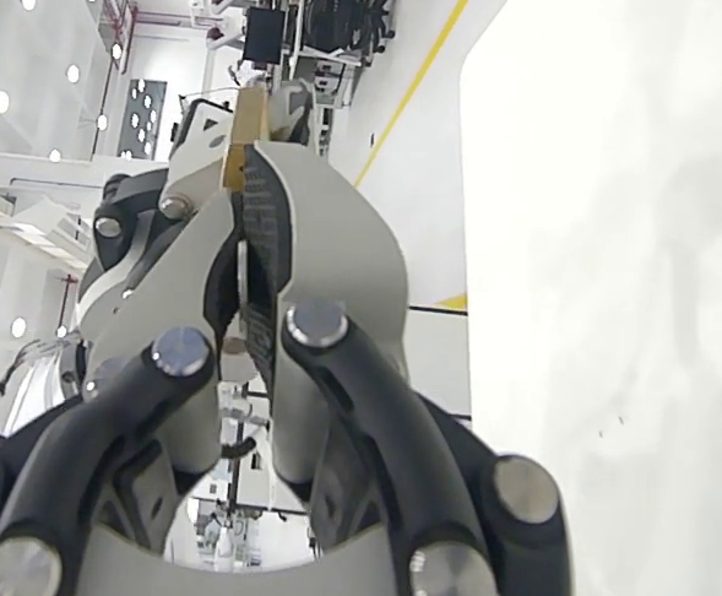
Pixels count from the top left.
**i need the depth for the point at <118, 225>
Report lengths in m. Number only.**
0.177

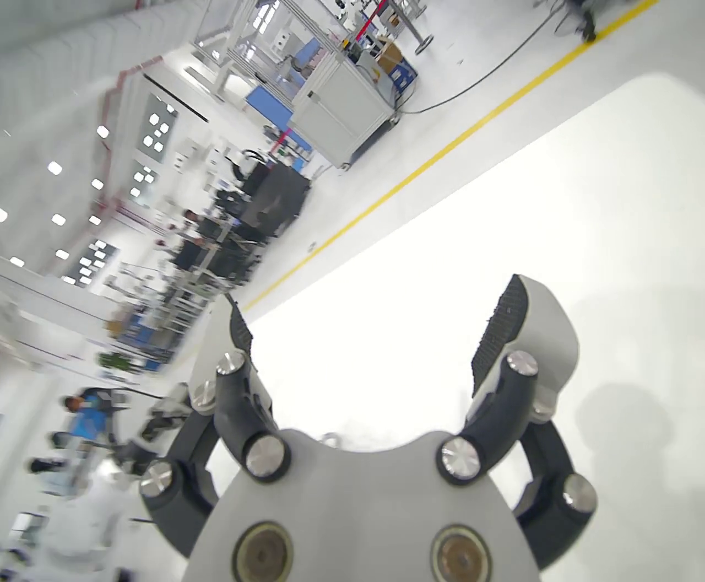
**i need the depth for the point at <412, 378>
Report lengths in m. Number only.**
0.293

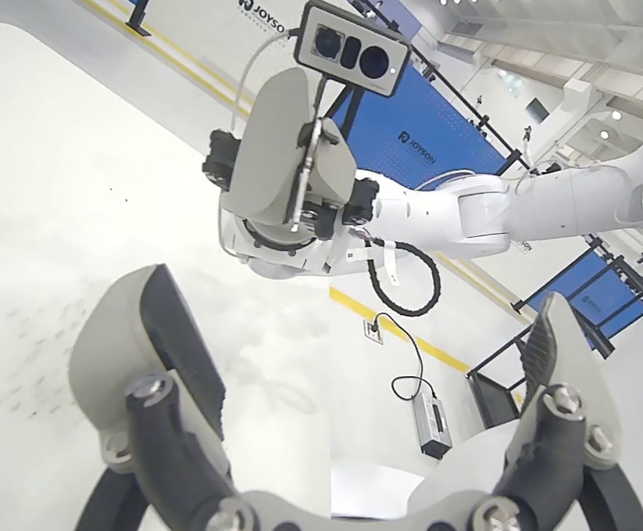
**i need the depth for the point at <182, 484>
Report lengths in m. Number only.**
0.071

